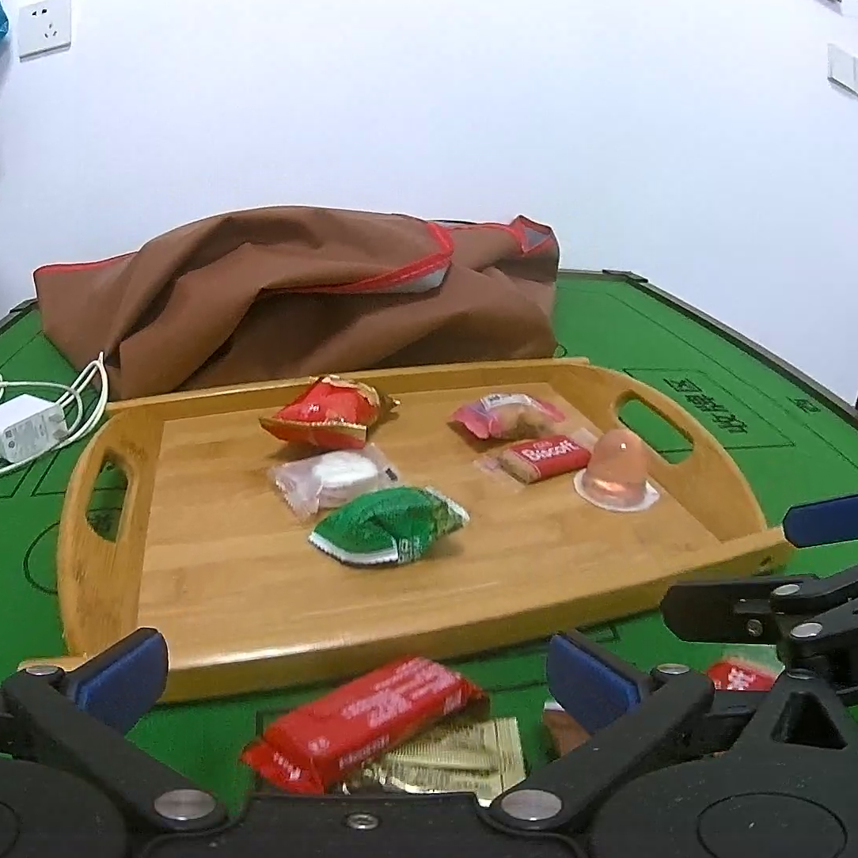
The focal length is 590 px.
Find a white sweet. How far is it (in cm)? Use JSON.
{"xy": [332, 483], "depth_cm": 29.8}
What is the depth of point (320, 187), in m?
0.774
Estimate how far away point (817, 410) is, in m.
0.456
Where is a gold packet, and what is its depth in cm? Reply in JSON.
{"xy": [461, 759], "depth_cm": 18.3}
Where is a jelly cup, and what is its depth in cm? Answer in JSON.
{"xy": [617, 470], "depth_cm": 30.3}
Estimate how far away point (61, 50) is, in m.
0.599
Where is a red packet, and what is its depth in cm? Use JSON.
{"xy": [321, 410], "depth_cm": 33.4}
